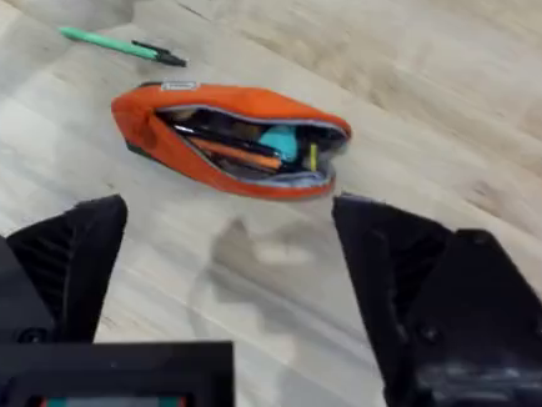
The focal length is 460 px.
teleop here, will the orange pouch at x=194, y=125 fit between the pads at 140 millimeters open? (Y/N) Y
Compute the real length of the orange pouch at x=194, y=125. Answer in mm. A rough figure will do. 221 millimeters
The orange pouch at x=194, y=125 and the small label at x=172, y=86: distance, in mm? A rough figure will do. 51 millimeters
